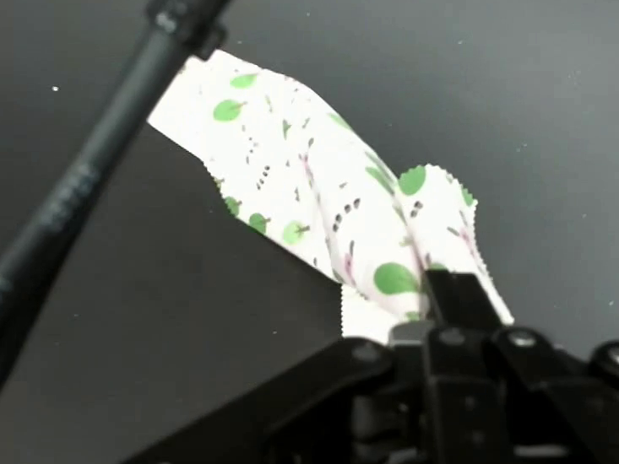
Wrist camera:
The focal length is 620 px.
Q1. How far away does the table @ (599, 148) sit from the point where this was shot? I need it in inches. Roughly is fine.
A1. Roughly 14 inches.

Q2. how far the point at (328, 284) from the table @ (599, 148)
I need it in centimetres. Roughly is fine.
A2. 18 centimetres or so.

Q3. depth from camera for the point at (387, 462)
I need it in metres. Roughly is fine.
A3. The depth is 0.12 metres.

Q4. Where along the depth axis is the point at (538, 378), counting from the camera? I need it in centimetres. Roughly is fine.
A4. Close to 11 centimetres.

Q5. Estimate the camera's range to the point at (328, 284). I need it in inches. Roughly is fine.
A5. Around 15 inches.

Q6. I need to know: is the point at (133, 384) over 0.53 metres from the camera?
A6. no

